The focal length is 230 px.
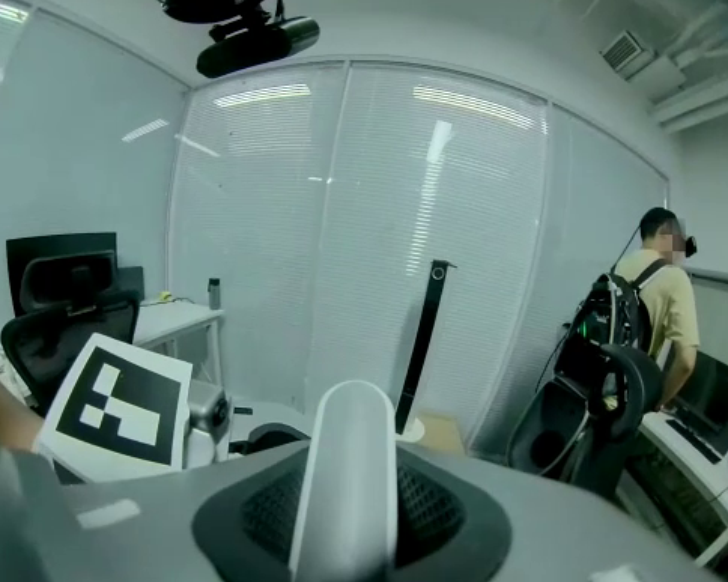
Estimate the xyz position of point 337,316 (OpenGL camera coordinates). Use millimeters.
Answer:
(-146, -141, -1252)

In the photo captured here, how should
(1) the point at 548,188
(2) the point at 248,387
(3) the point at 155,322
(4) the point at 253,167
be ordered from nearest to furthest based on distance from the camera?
(3) the point at 155,322
(1) the point at 548,188
(4) the point at 253,167
(2) the point at 248,387

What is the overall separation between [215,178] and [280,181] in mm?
473

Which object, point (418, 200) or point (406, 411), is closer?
point (406, 411)

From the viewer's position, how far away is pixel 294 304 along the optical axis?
127.4 cm

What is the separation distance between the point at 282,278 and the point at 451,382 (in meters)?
1.154

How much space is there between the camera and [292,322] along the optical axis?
1290 millimetres

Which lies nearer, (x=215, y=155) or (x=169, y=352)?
(x=215, y=155)

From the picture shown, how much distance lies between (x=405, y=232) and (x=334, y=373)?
0.896 m

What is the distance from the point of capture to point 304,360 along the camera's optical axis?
1309 mm

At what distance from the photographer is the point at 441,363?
1204 millimetres

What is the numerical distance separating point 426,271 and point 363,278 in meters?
0.331

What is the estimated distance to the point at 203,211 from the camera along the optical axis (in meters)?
1.280

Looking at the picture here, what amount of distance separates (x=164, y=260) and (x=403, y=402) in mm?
1839

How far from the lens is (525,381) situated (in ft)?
3.748

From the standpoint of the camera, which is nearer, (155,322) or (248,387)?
(155,322)

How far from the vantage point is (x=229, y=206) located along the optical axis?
1.255 metres

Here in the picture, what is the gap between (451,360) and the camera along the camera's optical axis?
1.195 meters

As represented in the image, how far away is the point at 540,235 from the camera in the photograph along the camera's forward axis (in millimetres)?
1064

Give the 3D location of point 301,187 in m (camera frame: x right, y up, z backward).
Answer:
(-0.333, 0.575, -1.198)

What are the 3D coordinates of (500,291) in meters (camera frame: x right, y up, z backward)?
(0.725, 0.018, -1.128)

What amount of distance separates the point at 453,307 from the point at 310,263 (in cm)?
80.3

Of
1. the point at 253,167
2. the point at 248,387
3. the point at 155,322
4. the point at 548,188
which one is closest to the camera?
the point at 155,322
